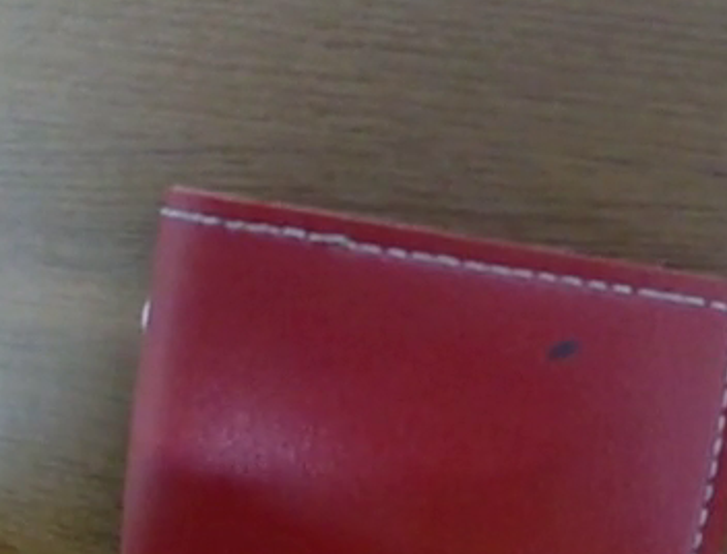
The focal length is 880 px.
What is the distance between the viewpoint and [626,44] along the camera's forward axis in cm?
11.0

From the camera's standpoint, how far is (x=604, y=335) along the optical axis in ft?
0.328

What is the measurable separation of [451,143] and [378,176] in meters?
0.011

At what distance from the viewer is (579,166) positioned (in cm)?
11.2

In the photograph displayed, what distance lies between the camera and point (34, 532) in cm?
13.2

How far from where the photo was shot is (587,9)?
111mm

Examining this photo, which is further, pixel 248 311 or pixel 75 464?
pixel 75 464

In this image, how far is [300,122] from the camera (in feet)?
0.396

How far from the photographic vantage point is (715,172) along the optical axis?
107 mm

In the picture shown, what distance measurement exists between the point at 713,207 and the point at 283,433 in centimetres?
6.2

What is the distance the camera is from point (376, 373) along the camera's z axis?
0.104m

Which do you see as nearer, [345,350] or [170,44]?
[345,350]

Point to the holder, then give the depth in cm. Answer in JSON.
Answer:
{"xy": [416, 437], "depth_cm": 10.4}

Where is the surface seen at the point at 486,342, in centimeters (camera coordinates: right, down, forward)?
(1.4, 0.8, 10.2)

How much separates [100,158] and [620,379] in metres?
0.082

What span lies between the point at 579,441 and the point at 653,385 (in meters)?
0.011

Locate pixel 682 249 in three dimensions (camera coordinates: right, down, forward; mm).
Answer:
(41, -3, 109)
